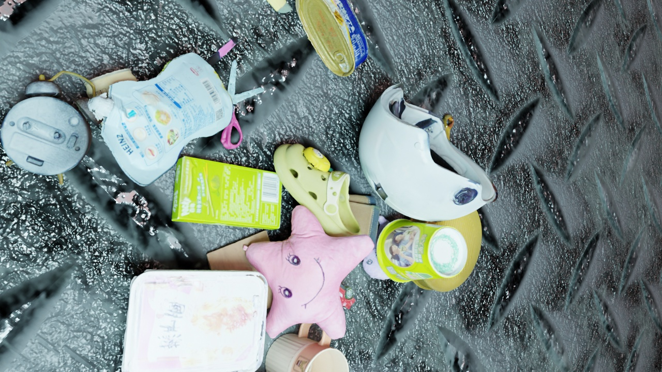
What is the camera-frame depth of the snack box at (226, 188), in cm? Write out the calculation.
Edges: (173, 188), (281, 197)
Real span across the line of sight ≈ 15.3 cm
Apparent span = √((281 − 173)² + (197 − 188)²) = 108 px
Focal length ≈ 470 px
Depth = focal length × real span ÷ apparent span = 470 × 15.3 ÷ 108 = 66.6 cm
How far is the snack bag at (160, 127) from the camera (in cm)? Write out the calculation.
Edges: (108, 148), (220, 79)
Real span across the line of sight ≈ 15.8 cm
Apparent span = √((220 − 108)² + (148 − 79)²) = 132 px
Depth = focal length × real span ÷ apparent span = 470 × 15.8 ÷ 132 = 56.3 cm
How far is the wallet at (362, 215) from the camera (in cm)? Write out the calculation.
Edges: (372, 196), (373, 241)
Real span across the line of sight ≈ 7.6 cm
Apparent span = √((373 − 372)² + (241 − 196)²) = 45 px
Depth = focal length × real span ÷ apparent span = 470 × 7.6 ÷ 45 = 79.4 cm
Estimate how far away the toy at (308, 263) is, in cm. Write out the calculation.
Edges: (301, 205), (301, 323)
Real span across the line of sight ≈ 16.7 cm
Apparent span = 323 − 205 = 118 px
Depth = focal length × real span ÷ apparent span = 470 × 16.7 ÷ 118 = 66.5 cm
